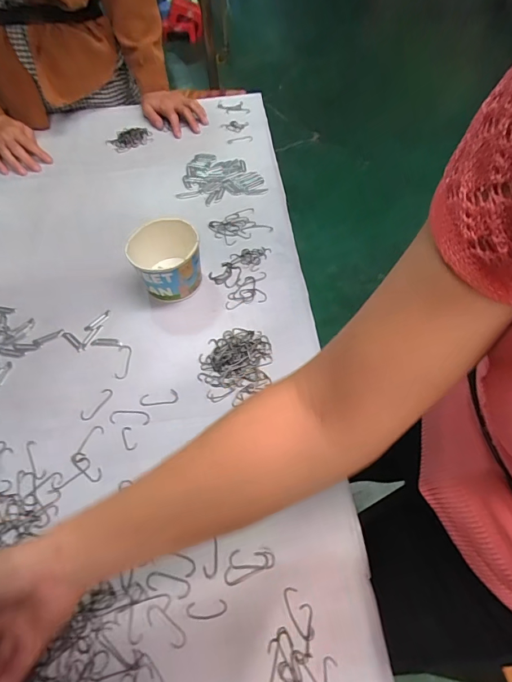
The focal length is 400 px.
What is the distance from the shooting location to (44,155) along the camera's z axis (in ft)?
2.40

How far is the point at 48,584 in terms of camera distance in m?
0.28

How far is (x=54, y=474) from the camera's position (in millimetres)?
424

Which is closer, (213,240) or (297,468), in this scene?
(297,468)

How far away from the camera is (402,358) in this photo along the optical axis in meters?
0.22

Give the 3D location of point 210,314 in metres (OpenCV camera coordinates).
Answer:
(-0.060, -0.035, 0.527)

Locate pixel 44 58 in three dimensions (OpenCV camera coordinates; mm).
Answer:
(-380, -507, 711)

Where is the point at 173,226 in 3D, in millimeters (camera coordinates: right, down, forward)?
(-111, -154, 533)

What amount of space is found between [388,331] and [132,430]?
0.33 meters

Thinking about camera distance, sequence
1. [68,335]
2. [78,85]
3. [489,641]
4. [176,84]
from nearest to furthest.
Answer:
1. [489,641]
2. [68,335]
3. [78,85]
4. [176,84]

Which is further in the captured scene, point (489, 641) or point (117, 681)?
point (489, 641)

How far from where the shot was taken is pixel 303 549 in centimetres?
37.2

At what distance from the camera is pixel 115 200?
2.162 feet

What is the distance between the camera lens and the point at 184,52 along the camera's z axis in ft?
7.24

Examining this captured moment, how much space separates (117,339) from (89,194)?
0.972 feet

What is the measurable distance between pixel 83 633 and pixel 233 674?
13.5 cm

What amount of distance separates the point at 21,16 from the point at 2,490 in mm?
764

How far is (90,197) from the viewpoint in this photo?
0.66 m

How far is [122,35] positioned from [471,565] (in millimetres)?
965

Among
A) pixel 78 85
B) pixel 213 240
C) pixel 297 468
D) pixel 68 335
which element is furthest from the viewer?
pixel 78 85

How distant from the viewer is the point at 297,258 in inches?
22.47

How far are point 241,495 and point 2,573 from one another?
0.18 metres

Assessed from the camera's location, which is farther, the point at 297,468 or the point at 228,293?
the point at 228,293
